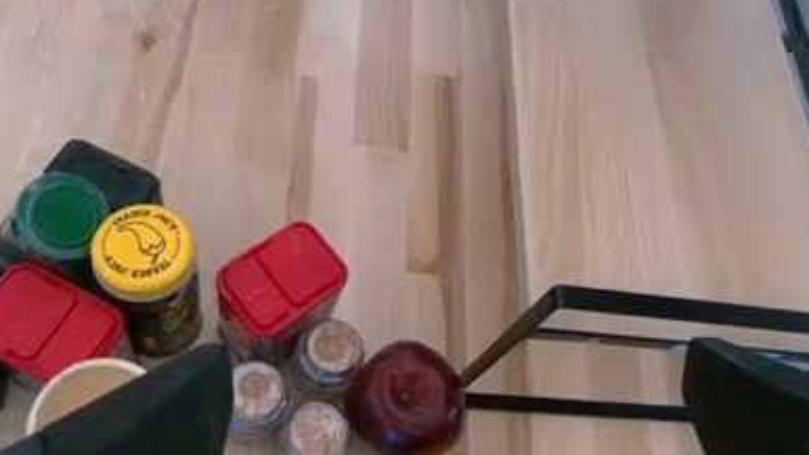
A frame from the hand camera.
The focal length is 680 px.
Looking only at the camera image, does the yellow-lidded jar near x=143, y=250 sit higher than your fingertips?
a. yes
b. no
a
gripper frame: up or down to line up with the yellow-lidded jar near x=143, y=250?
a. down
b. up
a
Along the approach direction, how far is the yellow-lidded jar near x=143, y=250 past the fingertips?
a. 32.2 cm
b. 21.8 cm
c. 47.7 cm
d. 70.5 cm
b
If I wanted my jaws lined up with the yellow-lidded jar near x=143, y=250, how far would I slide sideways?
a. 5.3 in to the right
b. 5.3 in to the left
b
